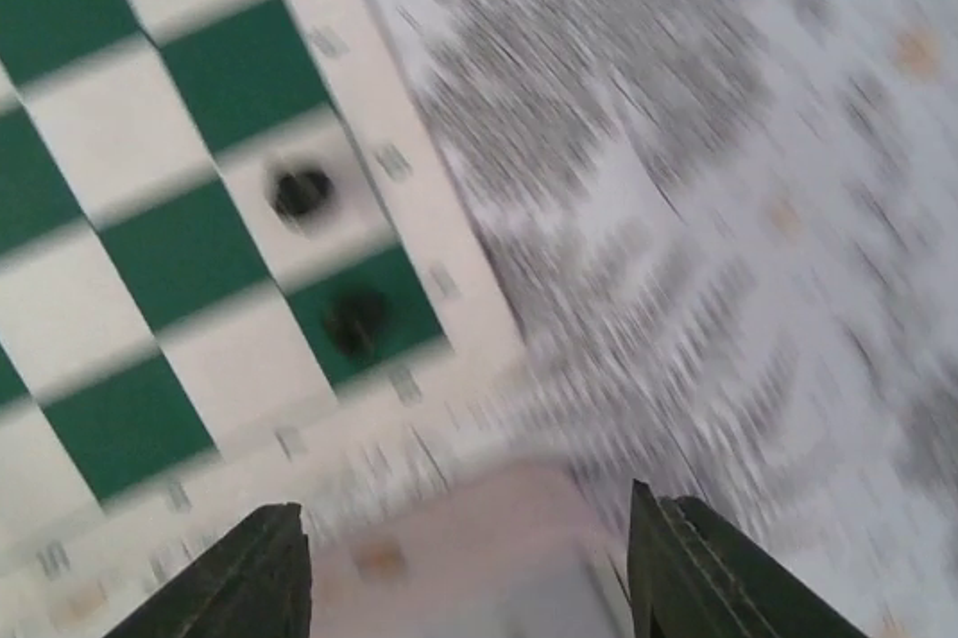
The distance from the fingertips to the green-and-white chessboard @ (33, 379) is 6.7 in.
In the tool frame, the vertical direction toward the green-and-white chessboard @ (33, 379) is down.
